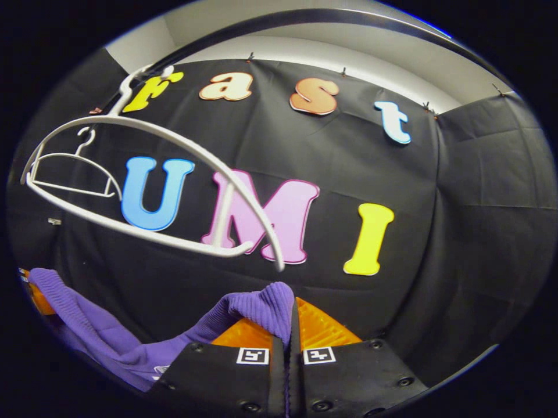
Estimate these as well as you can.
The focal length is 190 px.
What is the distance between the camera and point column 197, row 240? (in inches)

around 20.9 in

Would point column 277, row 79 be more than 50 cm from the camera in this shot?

yep

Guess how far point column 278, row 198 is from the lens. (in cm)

around 56.7 cm

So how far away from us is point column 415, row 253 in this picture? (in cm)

around 59.5 cm

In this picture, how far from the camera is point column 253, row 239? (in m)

around 0.538 m

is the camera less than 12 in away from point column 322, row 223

nope

